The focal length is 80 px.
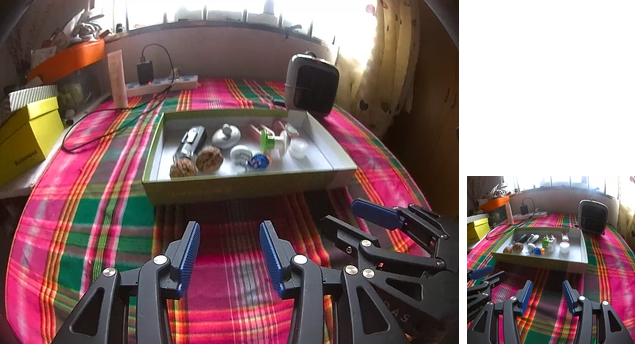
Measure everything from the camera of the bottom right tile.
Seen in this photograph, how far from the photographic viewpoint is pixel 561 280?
0.520ft

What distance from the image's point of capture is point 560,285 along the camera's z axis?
0.500 feet

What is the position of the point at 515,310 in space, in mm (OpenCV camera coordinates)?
(-33, 47, 61)

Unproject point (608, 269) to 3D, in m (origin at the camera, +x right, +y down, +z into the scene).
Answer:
(0.148, 0.022, 0.170)

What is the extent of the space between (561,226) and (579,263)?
0.249m

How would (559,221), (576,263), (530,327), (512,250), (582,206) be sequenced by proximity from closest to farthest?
(530,327), (576,263), (512,250), (582,206), (559,221)

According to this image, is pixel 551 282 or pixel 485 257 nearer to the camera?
pixel 551 282

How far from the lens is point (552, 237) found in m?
0.240

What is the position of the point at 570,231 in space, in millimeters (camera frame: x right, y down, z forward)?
(62, -93, 249)

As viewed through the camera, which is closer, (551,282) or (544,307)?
(544,307)

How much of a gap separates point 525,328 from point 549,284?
96 millimetres

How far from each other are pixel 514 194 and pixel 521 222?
0.372 meters

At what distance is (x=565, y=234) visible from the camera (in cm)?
23.6

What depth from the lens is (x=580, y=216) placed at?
0.270 m

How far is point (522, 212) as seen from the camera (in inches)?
18.36

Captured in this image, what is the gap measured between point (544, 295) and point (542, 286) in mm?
19

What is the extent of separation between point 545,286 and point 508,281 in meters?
0.084

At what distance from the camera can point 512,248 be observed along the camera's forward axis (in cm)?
20.5

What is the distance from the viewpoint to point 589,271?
17.1 centimetres

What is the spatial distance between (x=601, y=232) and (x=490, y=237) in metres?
0.504

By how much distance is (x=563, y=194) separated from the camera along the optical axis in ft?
1.474

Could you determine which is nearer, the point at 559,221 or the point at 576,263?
the point at 576,263

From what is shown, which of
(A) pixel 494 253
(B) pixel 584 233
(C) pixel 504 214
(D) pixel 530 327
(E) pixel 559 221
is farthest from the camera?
(C) pixel 504 214
